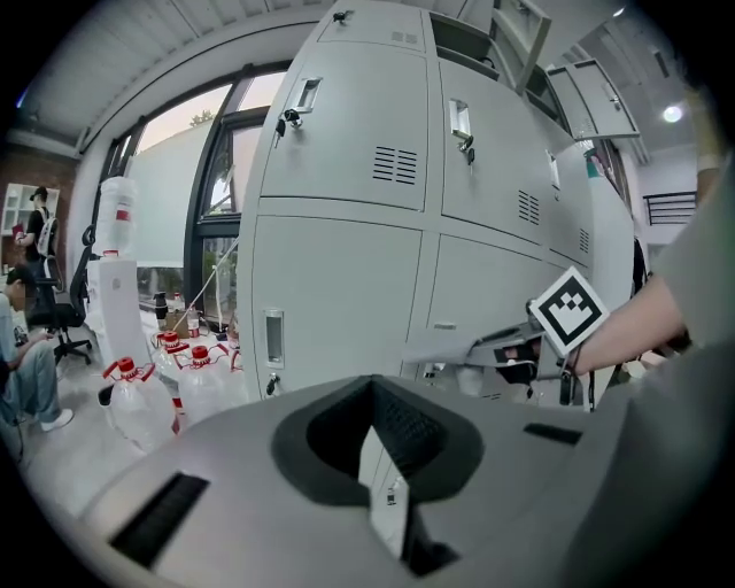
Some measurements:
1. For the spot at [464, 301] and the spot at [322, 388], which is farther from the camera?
The spot at [464, 301].
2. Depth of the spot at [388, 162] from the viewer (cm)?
24cm.
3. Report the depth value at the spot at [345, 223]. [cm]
25cm.
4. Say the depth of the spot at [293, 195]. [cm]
24cm.
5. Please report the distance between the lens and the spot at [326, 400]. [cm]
8cm.
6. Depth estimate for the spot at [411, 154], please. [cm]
24cm.
